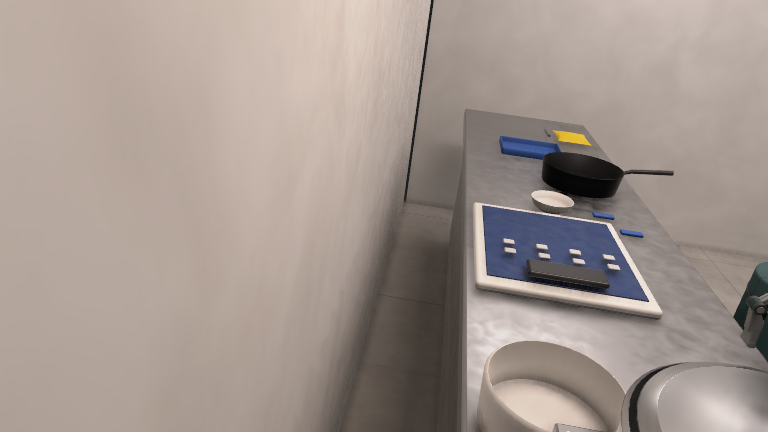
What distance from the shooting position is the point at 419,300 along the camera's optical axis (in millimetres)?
3107

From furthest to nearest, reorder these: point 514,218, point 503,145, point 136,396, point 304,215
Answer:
point 503,145 → point 514,218 → point 304,215 → point 136,396

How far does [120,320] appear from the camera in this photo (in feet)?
1.343

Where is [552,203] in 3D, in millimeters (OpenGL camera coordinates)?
(657, 49, -2123)

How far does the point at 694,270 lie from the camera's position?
1.747m

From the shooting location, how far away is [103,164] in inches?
14.09

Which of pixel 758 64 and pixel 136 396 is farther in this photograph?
pixel 758 64

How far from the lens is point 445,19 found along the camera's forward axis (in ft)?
12.427

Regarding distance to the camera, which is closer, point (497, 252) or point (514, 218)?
point (497, 252)

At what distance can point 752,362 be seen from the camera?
132.6 centimetres

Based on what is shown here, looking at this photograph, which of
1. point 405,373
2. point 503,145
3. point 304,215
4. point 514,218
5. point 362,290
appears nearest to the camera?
point 304,215

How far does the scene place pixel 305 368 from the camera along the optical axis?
1210 mm

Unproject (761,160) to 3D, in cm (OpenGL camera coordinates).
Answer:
(268.7, 39.5, -387.4)

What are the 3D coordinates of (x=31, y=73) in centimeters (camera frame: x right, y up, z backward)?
(-18.4, 7.4, -28.4)

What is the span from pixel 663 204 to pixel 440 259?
184.8cm

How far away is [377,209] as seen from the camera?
7.535ft

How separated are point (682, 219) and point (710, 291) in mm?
2812

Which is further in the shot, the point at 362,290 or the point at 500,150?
the point at 500,150

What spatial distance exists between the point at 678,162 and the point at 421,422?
289.1 centimetres

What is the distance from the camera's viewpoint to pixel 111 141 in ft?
1.190

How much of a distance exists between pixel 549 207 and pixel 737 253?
3.033 meters

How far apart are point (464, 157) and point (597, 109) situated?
1.797 metres

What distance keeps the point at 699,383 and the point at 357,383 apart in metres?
1.902
